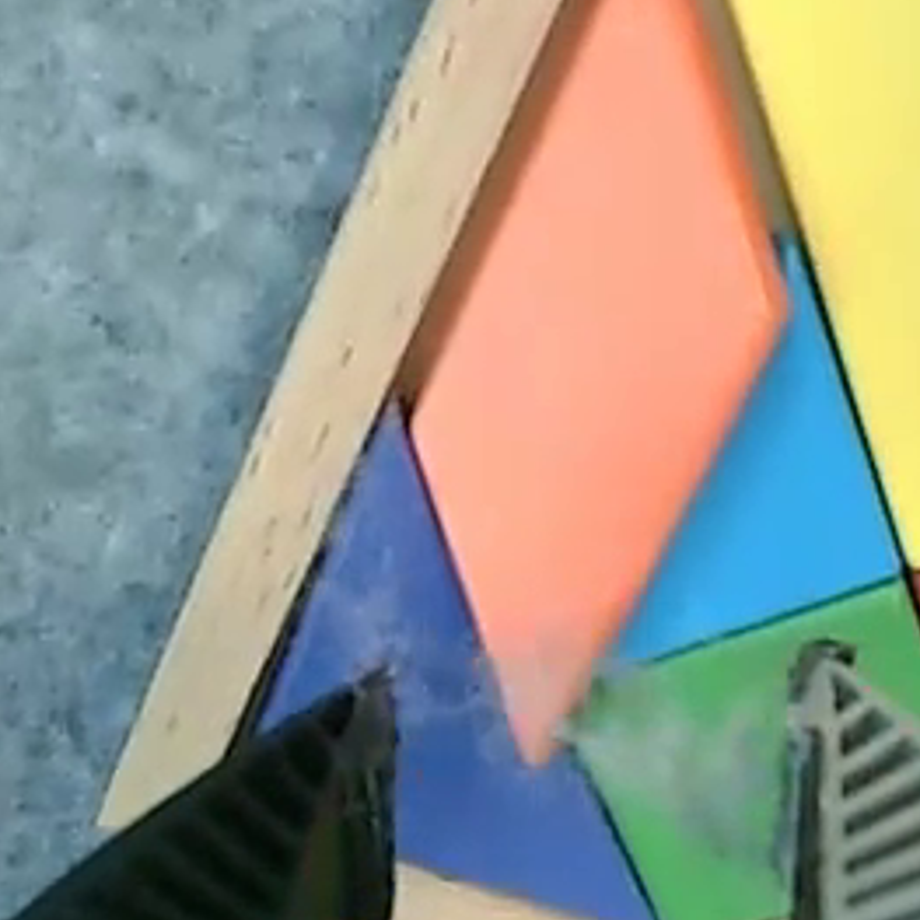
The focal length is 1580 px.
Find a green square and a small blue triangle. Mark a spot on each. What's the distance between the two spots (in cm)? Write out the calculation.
Green square: pixel (676, 736), depth: about 15.9 cm
Small blue triangle: pixel (785, 526), depth: about 14.7 cm
Gap across the image: about 2.3 cm
Depth gap = 15.9 - 14.7 = 1.2 cm
Total distance = sqrt(gap across the image^2 + depth gap^2) = sqrt(2.3^2 + 1.2^2) = 2.6 cm
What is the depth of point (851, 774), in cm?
11.2
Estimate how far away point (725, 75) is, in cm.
13.0
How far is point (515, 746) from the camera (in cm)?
16.0
